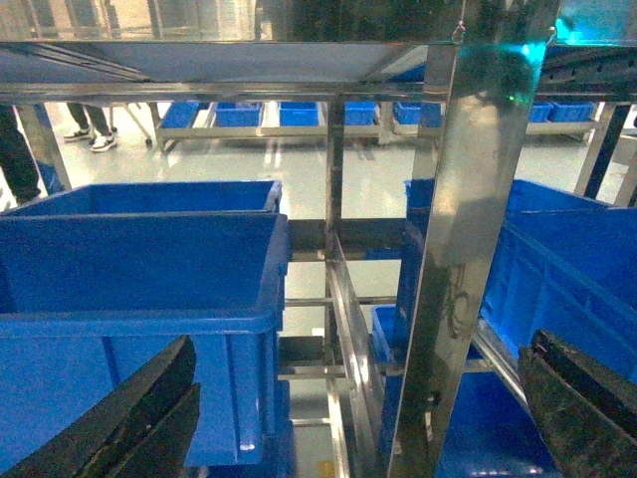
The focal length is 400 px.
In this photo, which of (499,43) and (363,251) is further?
(363,251)

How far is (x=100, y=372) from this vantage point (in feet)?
1.112

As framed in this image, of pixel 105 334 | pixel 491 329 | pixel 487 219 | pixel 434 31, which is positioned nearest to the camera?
pixel 434 31

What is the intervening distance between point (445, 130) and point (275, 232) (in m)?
0.413

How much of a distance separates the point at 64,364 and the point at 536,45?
39.2 cm

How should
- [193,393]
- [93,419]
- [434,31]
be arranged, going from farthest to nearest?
[434,31] → [193,393] → [93,419]

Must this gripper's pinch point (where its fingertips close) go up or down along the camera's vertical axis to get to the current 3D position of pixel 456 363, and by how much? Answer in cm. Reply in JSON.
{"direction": "down", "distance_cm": 4.7}

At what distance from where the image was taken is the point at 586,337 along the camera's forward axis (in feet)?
1.298

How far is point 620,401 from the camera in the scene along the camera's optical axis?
76 mm

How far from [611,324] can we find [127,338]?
417 mm

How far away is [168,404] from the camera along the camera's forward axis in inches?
3.45

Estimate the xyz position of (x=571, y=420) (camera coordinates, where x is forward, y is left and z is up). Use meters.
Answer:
(0.082, -0.050, -0.035)

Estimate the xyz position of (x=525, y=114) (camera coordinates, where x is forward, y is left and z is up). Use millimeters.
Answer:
(164, -80, 55)

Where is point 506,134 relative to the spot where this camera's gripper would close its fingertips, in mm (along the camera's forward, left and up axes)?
(67, -65, 70)

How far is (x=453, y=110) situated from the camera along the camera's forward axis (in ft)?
0.527

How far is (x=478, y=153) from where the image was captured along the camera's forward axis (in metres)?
0.172

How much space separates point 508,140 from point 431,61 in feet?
0.158

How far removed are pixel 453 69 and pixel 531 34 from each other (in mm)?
30

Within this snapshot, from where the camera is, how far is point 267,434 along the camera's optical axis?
1.297ft

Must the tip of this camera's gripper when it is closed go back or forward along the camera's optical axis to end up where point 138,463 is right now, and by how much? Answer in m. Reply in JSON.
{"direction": "back", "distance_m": 0.022}

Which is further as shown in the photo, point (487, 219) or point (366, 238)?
point (366, 238)

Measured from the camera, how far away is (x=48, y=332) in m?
0.308

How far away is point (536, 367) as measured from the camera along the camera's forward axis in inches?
3.75

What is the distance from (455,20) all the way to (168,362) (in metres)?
0.146

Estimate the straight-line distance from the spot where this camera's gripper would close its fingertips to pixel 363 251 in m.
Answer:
0.959

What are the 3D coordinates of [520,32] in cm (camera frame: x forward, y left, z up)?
(14.7, -7.1, 8.0)

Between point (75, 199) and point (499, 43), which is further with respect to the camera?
point (75, 199)
